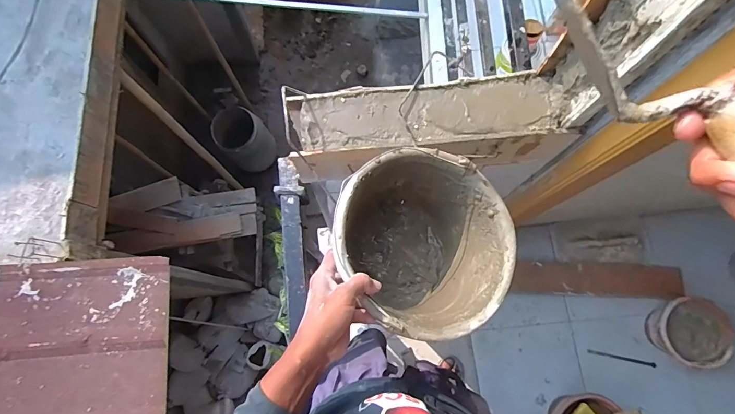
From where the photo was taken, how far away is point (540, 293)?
156.1 centimetres

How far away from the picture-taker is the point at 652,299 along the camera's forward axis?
5.050 ft

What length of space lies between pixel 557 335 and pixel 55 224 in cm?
208.8

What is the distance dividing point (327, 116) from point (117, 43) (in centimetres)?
192.9

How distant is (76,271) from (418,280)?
1.381 meters

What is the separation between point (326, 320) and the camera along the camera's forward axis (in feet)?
1.372

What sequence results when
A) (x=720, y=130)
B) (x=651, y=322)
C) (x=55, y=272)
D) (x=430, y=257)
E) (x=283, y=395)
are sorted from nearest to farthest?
(x=720, y=130)
(x=283, y=395)
(x=430, y=257)
(x=55, y=272)
(x=651, y=322)

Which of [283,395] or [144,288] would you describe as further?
[144,288]

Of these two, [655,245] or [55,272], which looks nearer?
[55,272]

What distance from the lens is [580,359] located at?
1505mm

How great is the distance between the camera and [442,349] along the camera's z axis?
149.4 centimetres

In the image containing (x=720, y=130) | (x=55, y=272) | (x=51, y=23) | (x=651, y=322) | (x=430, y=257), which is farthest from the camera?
(x=51, y=23)

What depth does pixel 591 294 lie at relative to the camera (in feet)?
5.124

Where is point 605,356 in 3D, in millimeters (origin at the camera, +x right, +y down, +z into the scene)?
(913, 575, 1521)

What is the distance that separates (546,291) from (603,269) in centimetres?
23.5

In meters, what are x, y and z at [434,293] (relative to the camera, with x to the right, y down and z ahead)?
(0.105, 0.138, 0.619)

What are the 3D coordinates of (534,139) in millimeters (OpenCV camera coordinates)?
(282, -115, 674)

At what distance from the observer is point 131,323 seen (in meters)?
1.324

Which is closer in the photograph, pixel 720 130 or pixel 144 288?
pixel 720 130

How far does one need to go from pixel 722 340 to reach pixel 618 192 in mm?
621

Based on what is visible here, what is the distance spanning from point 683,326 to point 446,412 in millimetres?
1410

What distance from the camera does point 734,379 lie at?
1.407m

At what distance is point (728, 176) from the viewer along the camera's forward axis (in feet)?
0.710
